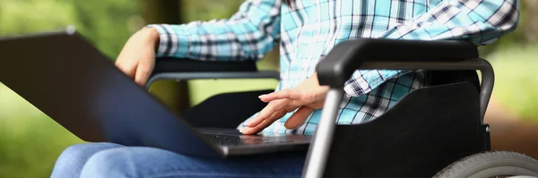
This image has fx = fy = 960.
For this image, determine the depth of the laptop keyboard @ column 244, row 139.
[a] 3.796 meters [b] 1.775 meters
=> b
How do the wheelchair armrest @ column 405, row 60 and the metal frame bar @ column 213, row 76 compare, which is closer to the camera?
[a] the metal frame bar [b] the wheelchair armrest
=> b
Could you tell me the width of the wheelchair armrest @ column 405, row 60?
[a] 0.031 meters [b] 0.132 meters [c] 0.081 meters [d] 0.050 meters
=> d
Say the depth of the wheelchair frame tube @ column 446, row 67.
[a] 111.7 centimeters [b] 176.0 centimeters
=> b
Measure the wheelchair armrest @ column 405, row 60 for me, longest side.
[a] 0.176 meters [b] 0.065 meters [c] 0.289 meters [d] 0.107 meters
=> c
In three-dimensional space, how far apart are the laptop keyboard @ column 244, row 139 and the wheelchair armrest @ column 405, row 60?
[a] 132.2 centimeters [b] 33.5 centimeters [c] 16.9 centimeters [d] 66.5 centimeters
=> b
